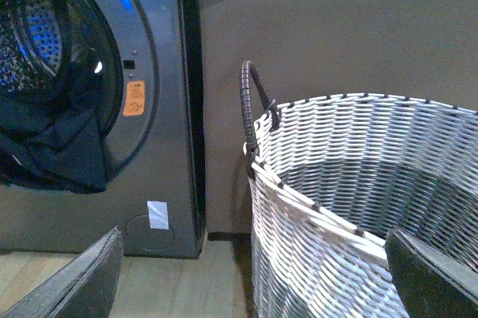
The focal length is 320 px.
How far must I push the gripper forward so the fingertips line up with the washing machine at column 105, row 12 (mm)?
361
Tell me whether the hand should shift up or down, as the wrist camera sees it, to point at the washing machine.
up
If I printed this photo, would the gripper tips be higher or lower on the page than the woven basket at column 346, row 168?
lower
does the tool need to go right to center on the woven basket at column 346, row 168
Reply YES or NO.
YES
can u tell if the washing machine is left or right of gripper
left
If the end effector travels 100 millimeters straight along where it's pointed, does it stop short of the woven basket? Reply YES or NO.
YES
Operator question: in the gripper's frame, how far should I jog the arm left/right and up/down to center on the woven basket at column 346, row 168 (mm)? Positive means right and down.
[181, 178]
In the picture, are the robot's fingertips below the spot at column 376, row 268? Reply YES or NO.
NO
